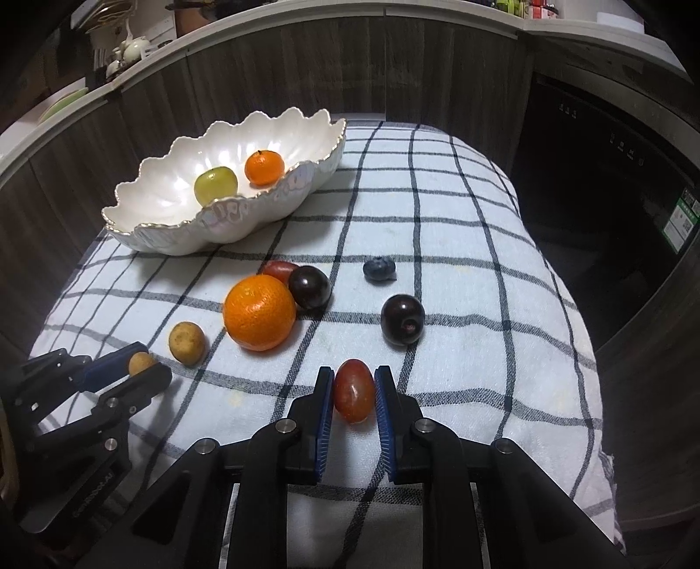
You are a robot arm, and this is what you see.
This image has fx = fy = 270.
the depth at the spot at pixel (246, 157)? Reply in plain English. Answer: Depth: 32.0 centimeters.
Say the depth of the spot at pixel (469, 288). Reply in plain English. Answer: 17.1 centimeters from the camera.
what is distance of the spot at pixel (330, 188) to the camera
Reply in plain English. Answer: 27.0 centimeters, roughly.
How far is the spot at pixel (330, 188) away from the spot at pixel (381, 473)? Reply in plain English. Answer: It comes to 26.1 centimeters.
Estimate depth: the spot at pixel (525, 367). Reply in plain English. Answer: Its depth is about 12.6 centimeters.
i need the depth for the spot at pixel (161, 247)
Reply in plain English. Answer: Somewhere near 16.9 centimeters.
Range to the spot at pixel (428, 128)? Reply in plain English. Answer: It's about 37.4 centimeters away.
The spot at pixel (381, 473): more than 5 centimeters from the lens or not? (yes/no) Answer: Yes
